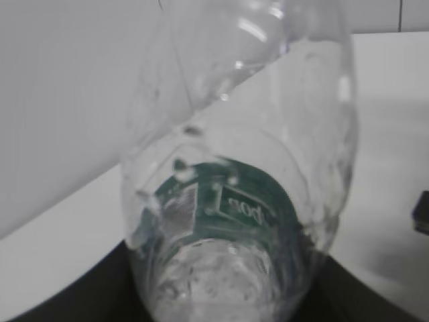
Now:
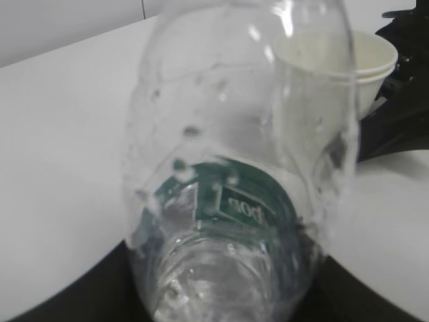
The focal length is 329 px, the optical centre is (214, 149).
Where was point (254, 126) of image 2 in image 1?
[336, 216]
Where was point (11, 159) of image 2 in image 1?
hidden
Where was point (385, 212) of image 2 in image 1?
out of view
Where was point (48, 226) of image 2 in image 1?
out of view
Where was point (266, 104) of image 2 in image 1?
[341, 188]
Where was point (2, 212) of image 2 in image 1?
out of view
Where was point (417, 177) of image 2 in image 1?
out of view
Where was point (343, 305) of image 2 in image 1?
on the gripper
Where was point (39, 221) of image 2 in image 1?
out of view
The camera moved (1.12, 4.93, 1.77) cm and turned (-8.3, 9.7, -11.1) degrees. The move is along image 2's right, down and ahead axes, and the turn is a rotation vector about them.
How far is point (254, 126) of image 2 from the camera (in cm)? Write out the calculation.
Same point in image 1: (336, 216)
Lens distortion: small
Corrected for the turn = (336, 216) rotated by (8.3, -9.7, 11.1) degrees = (265, 181)
Disparity in y = 181 - 126 = 55 px
Pixels from centre = 181 - 149 = 32 px
Depth = (focal length · move down - pixels from centre · move ahead) / disparity = (329 · 4.93 - 32 · 1.77) / 55 = (1621.97 - 56.64) / 55 = 1565.33 / 55 = 28.5 cm
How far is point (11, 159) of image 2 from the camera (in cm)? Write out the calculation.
Same point in image 1: hidden, so can't triangulate
Estimated depth ≈ 24.5 cm
